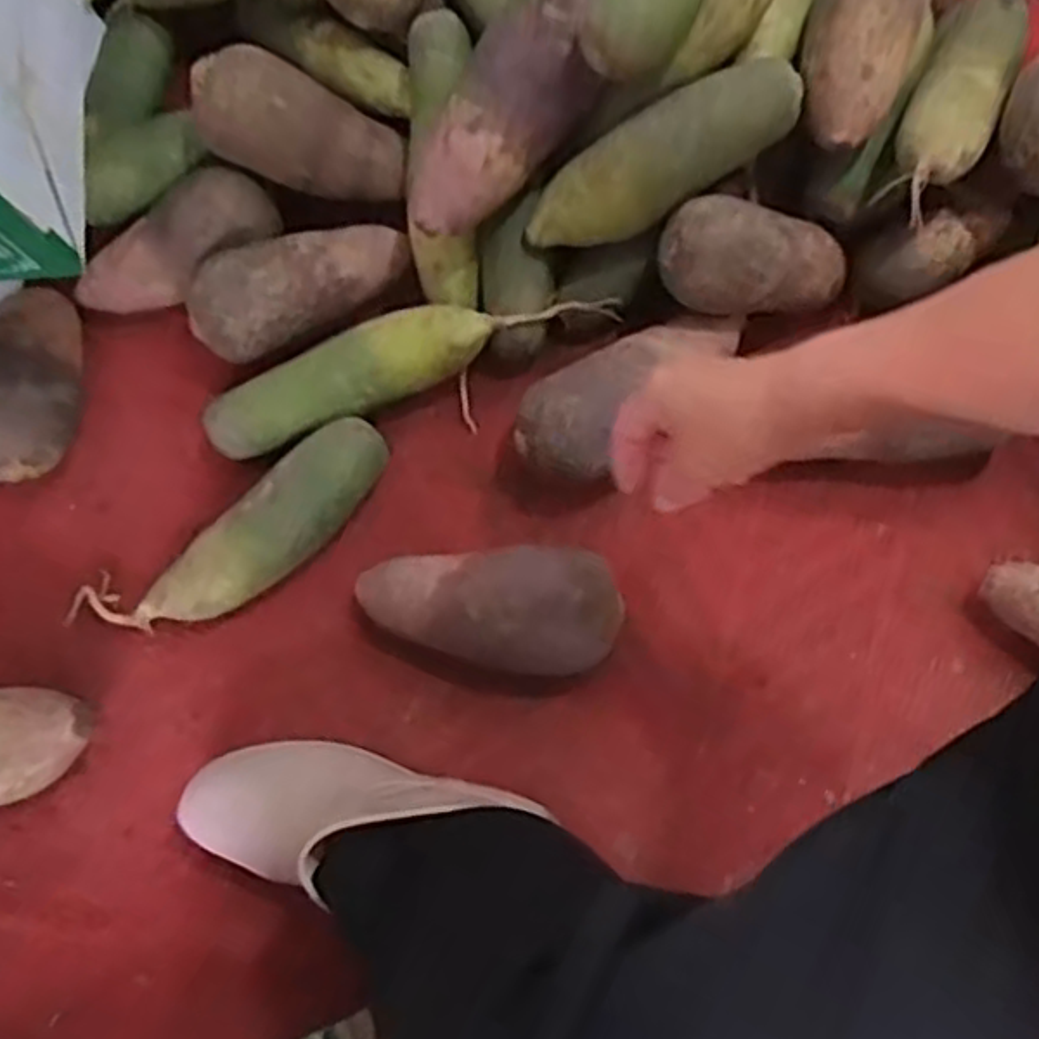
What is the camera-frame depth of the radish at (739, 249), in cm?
70.1
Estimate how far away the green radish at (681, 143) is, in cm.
66.3
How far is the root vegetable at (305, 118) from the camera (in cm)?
72.1
